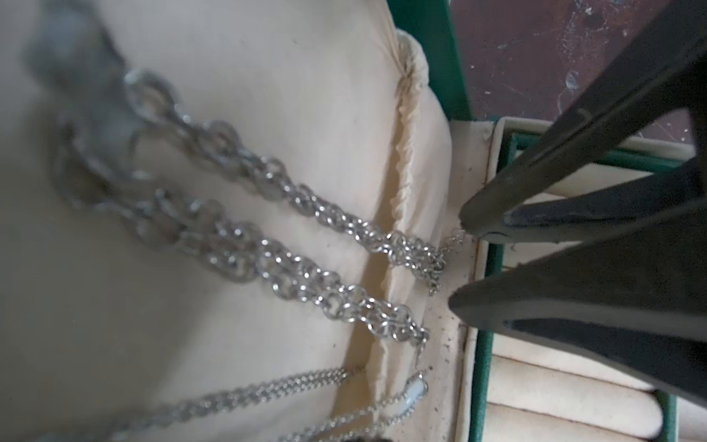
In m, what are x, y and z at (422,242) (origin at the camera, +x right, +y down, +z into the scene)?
(0.023, 0.007, 0.119)

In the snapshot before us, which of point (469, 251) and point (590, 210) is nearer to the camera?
point (590, 210)

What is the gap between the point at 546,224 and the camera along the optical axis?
11.2 cm

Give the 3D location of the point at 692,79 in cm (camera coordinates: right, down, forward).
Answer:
(6.7, -2.6, 7.2)

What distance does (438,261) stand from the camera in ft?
0.431

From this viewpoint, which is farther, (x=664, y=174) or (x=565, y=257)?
(x=664, y=174)

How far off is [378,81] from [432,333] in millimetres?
85

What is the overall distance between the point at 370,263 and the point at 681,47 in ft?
0.254

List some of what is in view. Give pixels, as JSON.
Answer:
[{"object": "thin necklace", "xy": [235, 400]}]

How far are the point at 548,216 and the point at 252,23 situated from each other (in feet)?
0.311

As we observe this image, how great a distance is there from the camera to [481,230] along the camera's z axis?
11.9cm

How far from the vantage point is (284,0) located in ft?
0.245

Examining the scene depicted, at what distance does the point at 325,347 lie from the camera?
8.7 centimetres

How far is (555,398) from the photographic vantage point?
12.8 cm

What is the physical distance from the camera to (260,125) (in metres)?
0.070

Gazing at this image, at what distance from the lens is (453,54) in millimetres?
127

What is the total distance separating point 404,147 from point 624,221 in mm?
66

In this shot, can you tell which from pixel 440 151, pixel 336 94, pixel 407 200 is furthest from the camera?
pixel 440 151
